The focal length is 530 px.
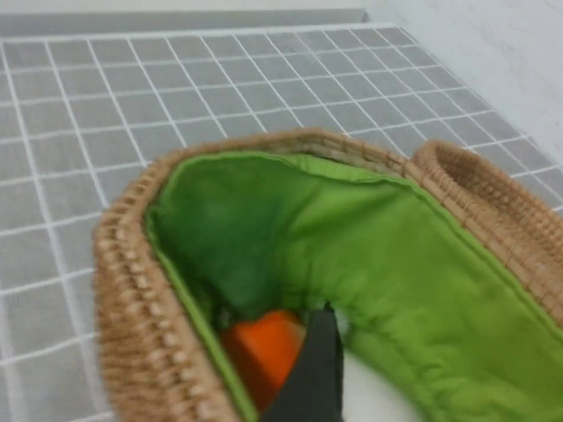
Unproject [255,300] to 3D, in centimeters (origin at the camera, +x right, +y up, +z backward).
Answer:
(-1.6, -5.6, -33.1)

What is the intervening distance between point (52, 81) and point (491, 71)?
50.1 centimetres

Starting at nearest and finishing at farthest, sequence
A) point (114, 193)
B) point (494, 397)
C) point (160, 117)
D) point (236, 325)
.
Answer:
point (494, 397), point (236, 325), point (114, 193), point (160, 117)

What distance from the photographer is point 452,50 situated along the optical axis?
2.297ft

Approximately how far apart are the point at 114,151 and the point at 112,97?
90 mm

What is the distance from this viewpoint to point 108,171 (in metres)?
0.456

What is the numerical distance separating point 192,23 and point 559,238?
0.486 metres

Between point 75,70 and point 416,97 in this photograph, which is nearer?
point 75,70

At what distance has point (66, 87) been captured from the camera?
541 mm

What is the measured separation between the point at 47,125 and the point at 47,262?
6.66 inches

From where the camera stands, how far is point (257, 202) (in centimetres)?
30.1

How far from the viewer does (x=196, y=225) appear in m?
0.290

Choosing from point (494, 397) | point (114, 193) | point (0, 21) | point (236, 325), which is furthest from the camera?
point (0, 21)

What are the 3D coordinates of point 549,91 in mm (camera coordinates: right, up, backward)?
(297, 133, -594)

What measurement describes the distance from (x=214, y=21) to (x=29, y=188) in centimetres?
35.9

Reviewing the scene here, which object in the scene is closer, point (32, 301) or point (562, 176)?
point (32, 301)

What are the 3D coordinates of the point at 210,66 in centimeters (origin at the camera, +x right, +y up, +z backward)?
(-8.1, 16.6, -61.6)

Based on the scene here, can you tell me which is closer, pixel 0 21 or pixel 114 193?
pixel 114 193

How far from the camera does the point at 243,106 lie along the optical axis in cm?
56.4

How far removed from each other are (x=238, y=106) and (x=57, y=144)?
183 millimetres

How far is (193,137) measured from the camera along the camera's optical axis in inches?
20.14

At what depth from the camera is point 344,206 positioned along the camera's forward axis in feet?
1.011

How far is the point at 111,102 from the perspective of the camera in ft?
1.746
